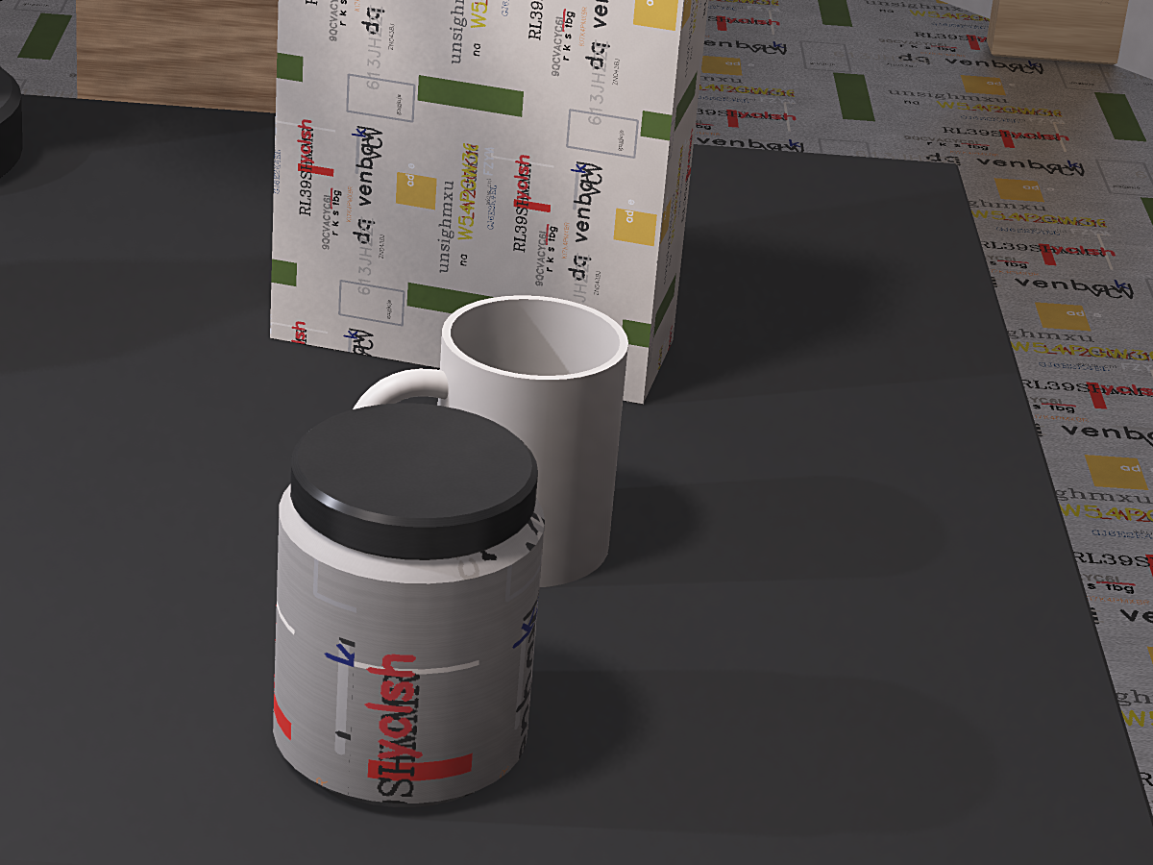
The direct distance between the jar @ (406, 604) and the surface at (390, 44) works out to 32.8 centimeters.
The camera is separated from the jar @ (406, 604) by 82.5 centimeters.
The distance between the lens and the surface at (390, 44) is 107.8 centimeters.
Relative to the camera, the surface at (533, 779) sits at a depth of 88.8 centimeters.
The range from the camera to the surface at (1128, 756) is 92.6 centimeters.
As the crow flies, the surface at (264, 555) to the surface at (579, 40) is 23.9 centimeters.
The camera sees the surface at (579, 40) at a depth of 105.8 centimeters.
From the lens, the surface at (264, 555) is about 99.9 centimeters away.
